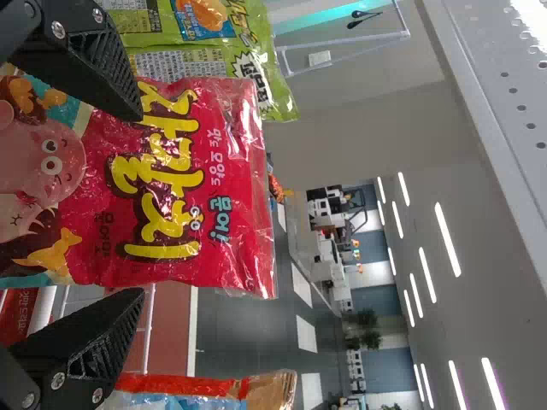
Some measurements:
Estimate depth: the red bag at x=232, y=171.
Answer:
Somewhere near 23.0 cm.
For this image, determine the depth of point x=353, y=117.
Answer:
Its depth is about 180.0 cm.
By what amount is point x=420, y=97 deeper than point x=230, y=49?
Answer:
Something like 139.4 cm.
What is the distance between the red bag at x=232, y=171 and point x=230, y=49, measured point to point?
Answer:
About 12.7 cm.
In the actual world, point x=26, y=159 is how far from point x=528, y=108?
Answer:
approx 31.6 cm
